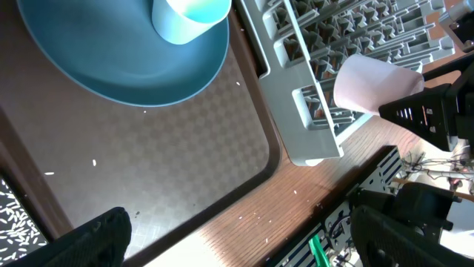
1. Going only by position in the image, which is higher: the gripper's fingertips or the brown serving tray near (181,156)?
The brown serving tray near (181,156).
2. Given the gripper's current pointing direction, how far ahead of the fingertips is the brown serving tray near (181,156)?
19.7 cm.
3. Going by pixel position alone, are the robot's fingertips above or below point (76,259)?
Above.
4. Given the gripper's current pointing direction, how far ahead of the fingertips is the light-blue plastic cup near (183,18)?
18.3 cm.
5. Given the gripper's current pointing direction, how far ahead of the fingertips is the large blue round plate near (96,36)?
21.4 cm.
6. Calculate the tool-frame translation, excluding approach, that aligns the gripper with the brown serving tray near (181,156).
Left 7.4 cm, down 9.1 cm.
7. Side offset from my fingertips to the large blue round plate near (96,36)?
Left 15.8 cm.
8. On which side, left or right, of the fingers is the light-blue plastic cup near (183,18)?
Left.
